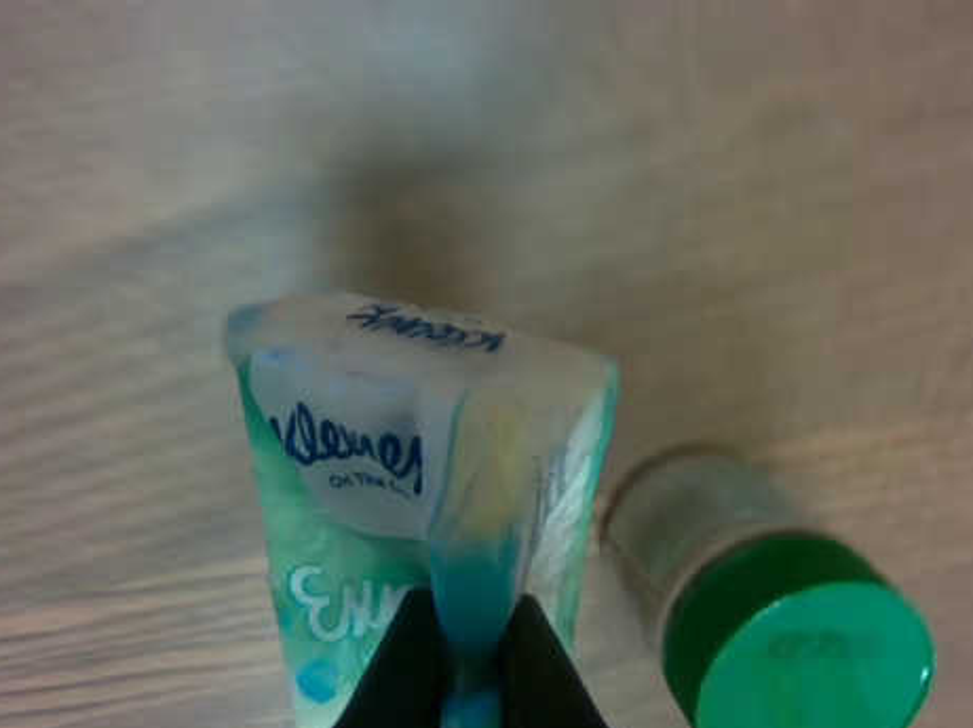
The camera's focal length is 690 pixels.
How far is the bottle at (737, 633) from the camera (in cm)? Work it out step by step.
True size ≈ 5.8 cm
Endpoints: (676, 698), (830, 536)
Size in the image = √((830 - 676)² + (698 - 536)²) = 224 px
Distance from the camera = focal length · true size / size in the image = 690 · 5.8 / 224 = 17.9 cm
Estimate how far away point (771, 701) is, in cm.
17.3
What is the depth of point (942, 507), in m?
0.26
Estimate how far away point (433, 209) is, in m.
0.20
